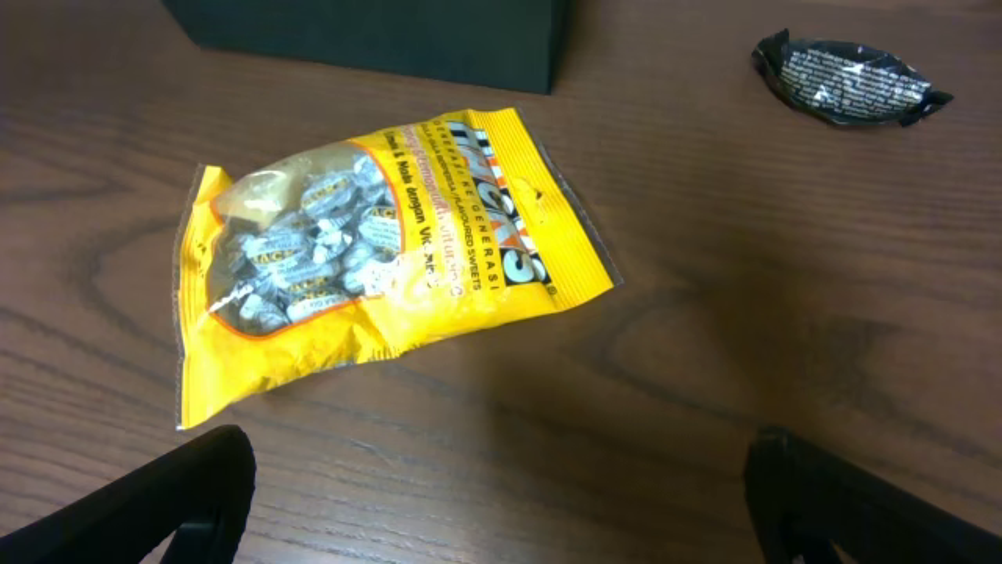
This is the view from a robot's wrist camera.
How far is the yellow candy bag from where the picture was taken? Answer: approximately 19.1 centimetres
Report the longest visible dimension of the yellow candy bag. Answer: approximately 16.4 centimetres
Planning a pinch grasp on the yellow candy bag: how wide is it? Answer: approximately 8.8 centimetres
